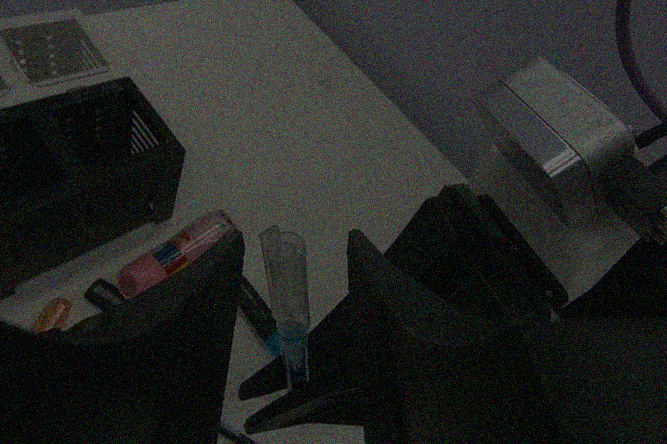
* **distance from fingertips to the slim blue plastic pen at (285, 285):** 2.1 cm
